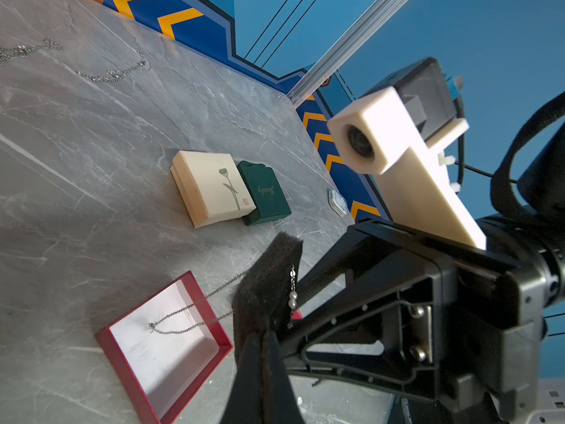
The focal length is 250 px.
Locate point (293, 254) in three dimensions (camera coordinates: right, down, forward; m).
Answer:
(0.004, 0.019, 0.117)

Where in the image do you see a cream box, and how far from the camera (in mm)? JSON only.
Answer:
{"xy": [219, 187], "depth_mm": 310}

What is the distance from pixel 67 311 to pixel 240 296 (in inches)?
6.61

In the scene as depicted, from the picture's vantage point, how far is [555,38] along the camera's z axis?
56.1cm

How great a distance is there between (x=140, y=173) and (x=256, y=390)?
27.7cm

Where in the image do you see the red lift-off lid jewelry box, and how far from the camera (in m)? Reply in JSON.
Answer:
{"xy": [123, 366], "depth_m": 0.175}

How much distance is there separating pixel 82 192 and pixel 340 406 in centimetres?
40.3

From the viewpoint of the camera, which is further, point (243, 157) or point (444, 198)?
point (243, 157)

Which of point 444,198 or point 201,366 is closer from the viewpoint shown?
point 444,198

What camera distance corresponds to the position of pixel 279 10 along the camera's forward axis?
0.558m

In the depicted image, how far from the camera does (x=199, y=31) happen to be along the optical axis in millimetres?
500

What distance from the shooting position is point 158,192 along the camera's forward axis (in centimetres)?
28.3

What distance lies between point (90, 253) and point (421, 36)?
0.851 m

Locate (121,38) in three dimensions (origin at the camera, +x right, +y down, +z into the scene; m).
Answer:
(-0.245, -0.247, 0.349)

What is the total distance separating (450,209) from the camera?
122 mm

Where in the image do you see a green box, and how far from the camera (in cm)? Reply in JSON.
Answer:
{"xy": [265, 194], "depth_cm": 38.3}

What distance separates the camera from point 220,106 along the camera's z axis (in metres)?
0.471

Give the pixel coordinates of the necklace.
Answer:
(292, 299)

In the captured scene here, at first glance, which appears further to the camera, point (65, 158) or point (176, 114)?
point (176, 114)

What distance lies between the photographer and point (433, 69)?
11.4 cm

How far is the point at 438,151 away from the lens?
0.120 m
